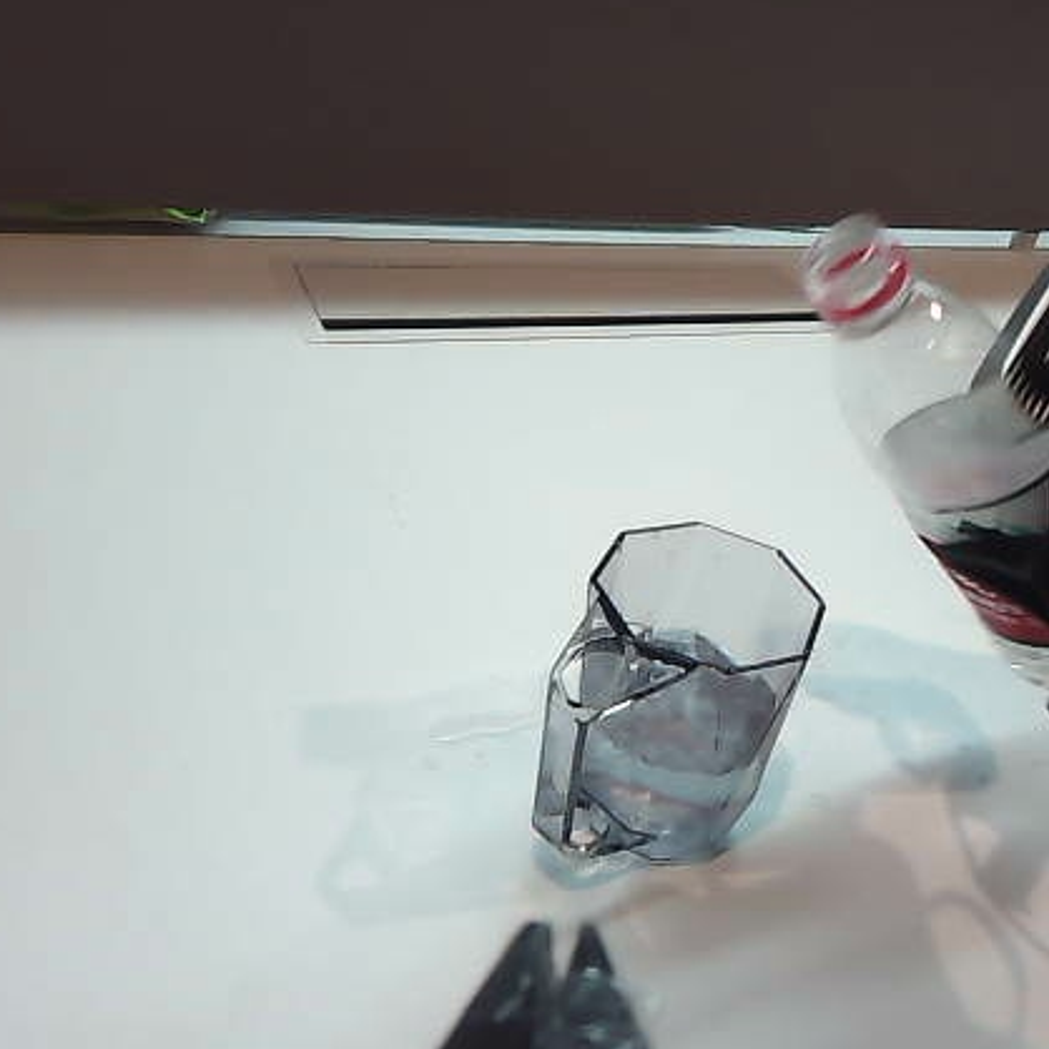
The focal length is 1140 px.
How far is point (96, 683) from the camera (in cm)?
42.8
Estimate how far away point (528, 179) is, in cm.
81.9
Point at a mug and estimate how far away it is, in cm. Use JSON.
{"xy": [676, 698], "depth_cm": 35.4}
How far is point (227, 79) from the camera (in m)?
0.697
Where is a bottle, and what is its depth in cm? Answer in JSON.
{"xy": [924, 397], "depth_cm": 36.1}
